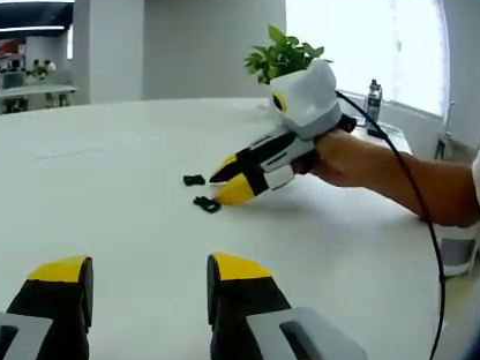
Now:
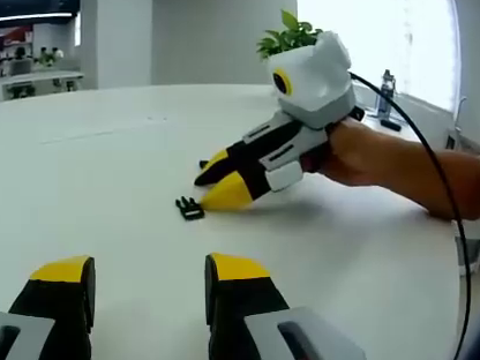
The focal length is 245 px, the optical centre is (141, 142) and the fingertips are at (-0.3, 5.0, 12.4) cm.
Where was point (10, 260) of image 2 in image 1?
[9, 265]
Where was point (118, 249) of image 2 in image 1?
[116, 256]
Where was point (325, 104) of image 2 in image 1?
[313, 120]
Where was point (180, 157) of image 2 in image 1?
[174, 169]
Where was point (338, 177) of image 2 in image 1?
[328, 178]
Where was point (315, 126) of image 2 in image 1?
[304, 137]
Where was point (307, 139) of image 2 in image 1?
[298, 147]
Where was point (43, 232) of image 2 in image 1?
[43, 238]
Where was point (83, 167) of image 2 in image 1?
[80, 181]
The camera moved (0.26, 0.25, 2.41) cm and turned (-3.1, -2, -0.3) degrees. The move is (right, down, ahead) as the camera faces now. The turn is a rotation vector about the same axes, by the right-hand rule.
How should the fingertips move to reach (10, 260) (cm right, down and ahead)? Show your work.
Match in image 1: (9, 265)
Lens distortion: large, but it mostly cancels out here
Without the rotation = (9, 265) rotated by (3.1, 2, 0.3) degrees = (22, 246)
Parallax in y = 246 - 260 = -14 px
Pixels from centre = 246 - 142 = 104 px
Depth = (focal length × move down - pixels from centre × move ahead) / parallax = (245 × 0.25 - 104 × 2.41) / (-14) = (61.25 - 250.64) / (-14) = -189.39 / (-14) = 13.5 cm
Right of the camera ≈ -8.8 cm
Down from the camera ≈ 8.0 cm
From the fingertips = (right, down, depth) - fingertips = (-8.8, 8.0, 13.5) - (-0.3, 5.0, 12.4) = (-8.5, 3.0, 1.1) cm
Between the fingers? no
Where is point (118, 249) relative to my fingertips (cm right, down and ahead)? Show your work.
Match in image 1: (116, 256)
Lens distortion: too large to triangulate
Estimated depth ≈ 16.1 cm
Right of the camera ≈ -1.6 cm
Down from the camera ≈ 7.6 cm
From the fingertips = (right, down, depth) - fingertips = (-1.6, 7.6, 16.1) - (-0.3, 5.0, 12.4) = (-1.3, 2.6, 3.7) cm
Between the fingers? no
